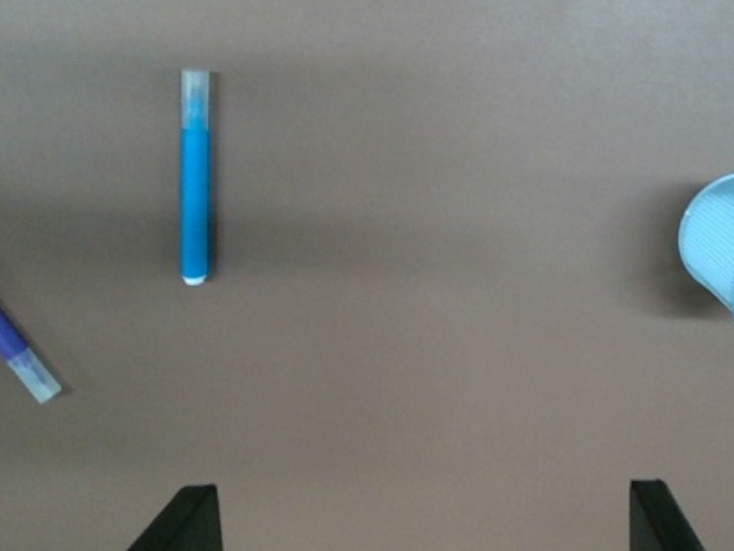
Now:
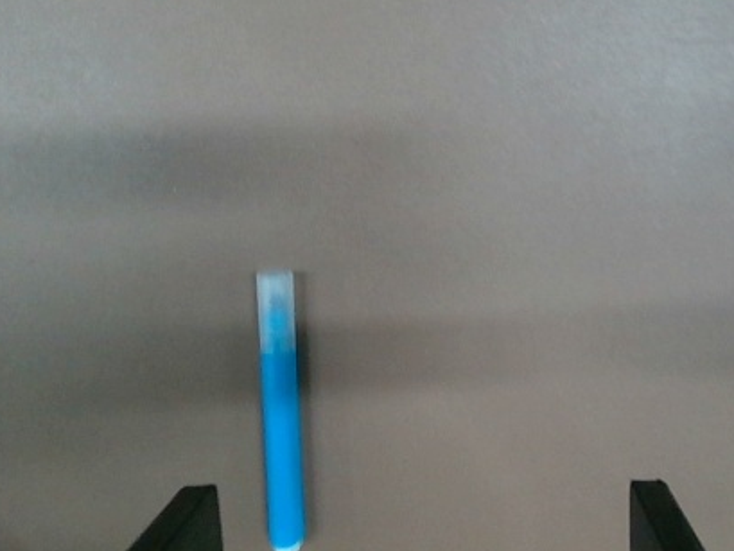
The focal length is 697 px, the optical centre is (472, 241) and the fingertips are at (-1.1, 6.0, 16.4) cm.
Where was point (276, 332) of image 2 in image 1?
[193, 113]
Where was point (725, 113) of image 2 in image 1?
out of view
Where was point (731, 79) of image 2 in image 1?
out of view
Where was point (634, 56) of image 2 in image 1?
out of view
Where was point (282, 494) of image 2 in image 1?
[192, 238]
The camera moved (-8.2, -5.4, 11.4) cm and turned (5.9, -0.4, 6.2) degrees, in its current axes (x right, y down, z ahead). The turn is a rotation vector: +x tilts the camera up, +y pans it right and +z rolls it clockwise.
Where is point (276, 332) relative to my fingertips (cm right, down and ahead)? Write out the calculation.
Match in image 1: (193, 113)
Lens distortion: small
Without the rotation = (193, 113) rotated by (-5.9, 0.4, -6.2) degrees = (194, 216)
Shift in y = 216 - 332 = -116 px
Pixels from centre = 216 - 241 = -25 px
Depth = (focal length * move down - pixels from centre * move ahead) / shift = (697 * (-5.4) - (-25) * 11.4) / (-116) = (-3763.8 - (-285)) / (-116) = -3478.8 / (-116) = 30.0 cm
Right of the camera = (x - centre x) * depth / focal length = (276 - 472) * 30.0 / 697 = -8.4 cm
Down from the camera = (y - centre y) * depth / focal length = (332 - 241) * 30.0 / 697 = 3.9 cm
From the fingertips = (right, down, depth) - fingertips = (-8.4, 3.9, 30.0) - (-1.1, 6.0, 16.4) = (-7.3, -2.1, 13.6) cm
Would closing now pinch that exact spot? no
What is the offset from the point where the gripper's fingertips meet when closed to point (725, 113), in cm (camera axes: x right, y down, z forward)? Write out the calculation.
Match in image 1: out of view, so can't triangulate
Depth ~ 30.1 cm
Right of the camera = (x - centre x) * depth / focal length = (725 - 472) * 30.1 / 697 = 10.9 cm
Down from the camera = (y - centre y) * depth / focal length = (113 - 241) * 30.1 / 697 = -5.5 cm
From the fingertips = (right, down, depth) - fingertips = (10.9, -5.5, 30.1) - (-1.1, 6.0, 16.4) = (12.0, -11.5, 13.7) cm
Would closing now pinch that exact spot? no
